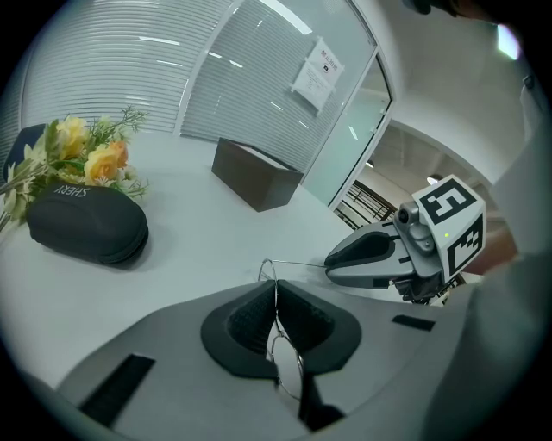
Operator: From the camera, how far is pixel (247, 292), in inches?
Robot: Looks like 3.1 in.
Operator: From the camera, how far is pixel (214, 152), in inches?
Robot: Looks like 19.6 in.
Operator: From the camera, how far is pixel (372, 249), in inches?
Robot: Looks like 6.3 in.
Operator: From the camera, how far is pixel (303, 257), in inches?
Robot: Looks like 8.4 in.
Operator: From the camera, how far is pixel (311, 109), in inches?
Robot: Looks like 31.2 in.
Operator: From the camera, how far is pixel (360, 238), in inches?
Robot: Looks like 6.6 in.
